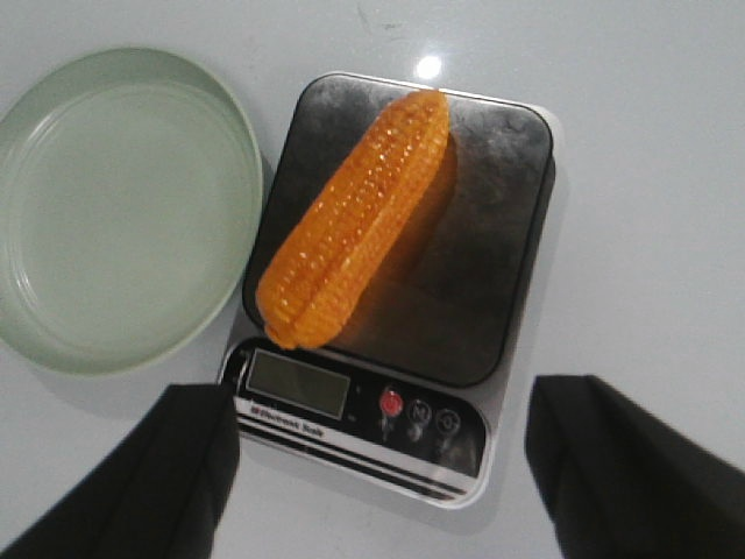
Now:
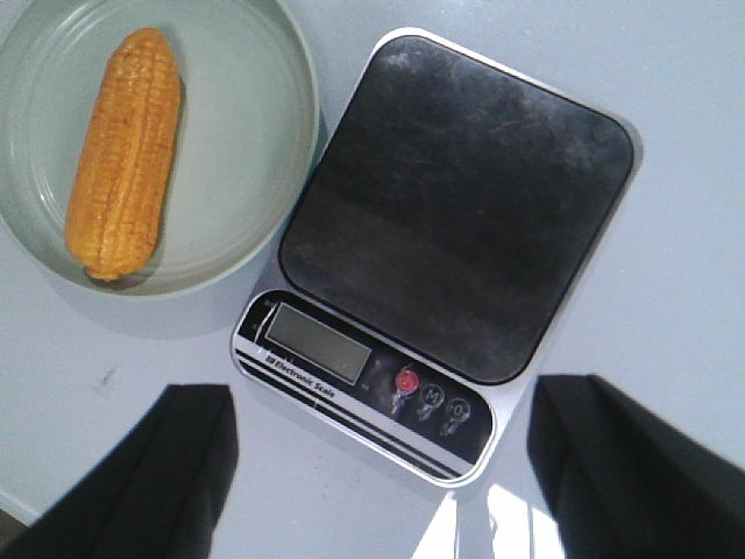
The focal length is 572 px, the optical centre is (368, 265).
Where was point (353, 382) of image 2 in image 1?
[338, 416]
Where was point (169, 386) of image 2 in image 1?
hidden
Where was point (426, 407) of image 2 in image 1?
[416, 425]
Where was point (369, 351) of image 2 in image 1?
[348, 379]
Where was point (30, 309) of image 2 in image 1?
[27, 411]
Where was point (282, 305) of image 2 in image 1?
[256, 352]
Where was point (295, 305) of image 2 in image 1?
[269, 349]
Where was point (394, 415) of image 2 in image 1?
[385, 441]
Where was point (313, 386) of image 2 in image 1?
[301, 428]
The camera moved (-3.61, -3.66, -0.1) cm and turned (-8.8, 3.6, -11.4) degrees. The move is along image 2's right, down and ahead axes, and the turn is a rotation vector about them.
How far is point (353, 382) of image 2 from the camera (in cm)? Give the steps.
Same point in image 1: (338, 416)
Lens distortion: small
With the camera's turn undone = (338, 416) rotated by (8.8, -3.6, 11.4) degrees = (283, 314)
Parallax in x = 283 - 353 = -70 px
Pixels from centre = 283 - 368 = -85 px
Depth = (focal length * move right - pixels from centre * move ahead) / parallax = (572 * (-3.61) - (-85) * (-0.1)) / (-70) = (-2064.92 - 8.5) / (-70) = -2073.42 / (-70) = 29.6 cm
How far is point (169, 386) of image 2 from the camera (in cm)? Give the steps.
Same point in image 1: hidden, so can't triangulate
Depth by eye ~ 33.0 cm
